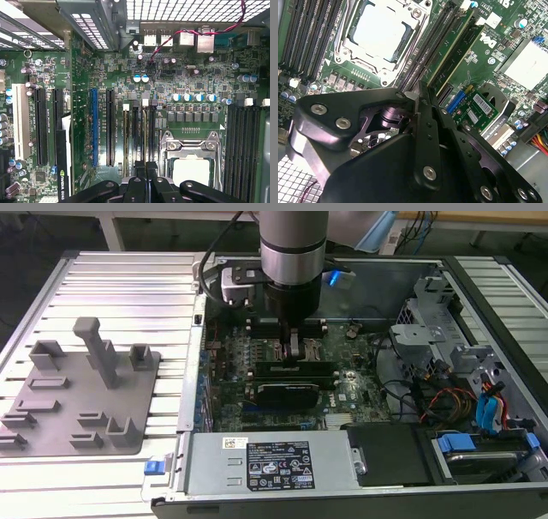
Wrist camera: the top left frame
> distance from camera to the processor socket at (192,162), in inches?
7.7 in
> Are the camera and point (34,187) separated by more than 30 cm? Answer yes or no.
no
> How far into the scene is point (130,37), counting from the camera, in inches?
7.5 in
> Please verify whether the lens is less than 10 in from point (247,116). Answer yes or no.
yes
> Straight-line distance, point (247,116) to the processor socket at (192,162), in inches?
3.3 in
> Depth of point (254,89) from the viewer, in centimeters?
19.7 cm
